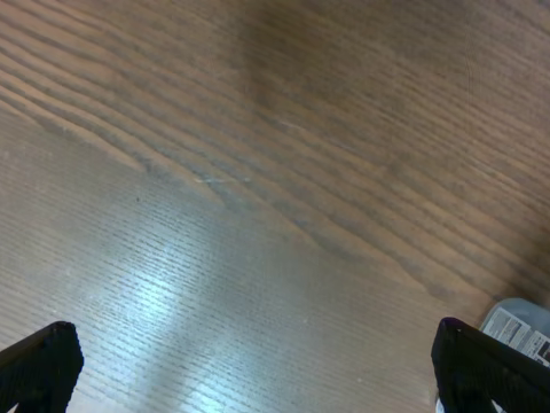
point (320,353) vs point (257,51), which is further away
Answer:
Point (320,353)
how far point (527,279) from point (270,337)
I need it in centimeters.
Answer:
About 19 cm
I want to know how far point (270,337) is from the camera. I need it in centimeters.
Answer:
About 28 cm
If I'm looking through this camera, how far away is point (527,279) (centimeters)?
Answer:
About 28 cm
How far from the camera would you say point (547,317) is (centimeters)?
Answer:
About 25 cm
